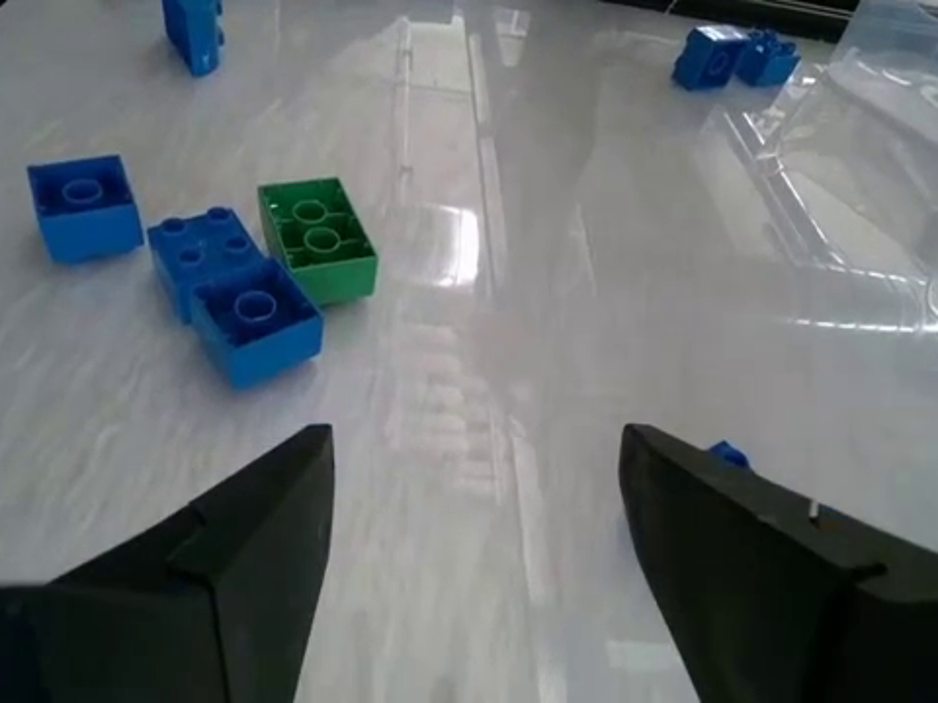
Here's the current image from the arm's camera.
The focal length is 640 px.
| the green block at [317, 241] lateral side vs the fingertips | Left |
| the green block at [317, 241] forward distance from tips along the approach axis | 131 millimetres |
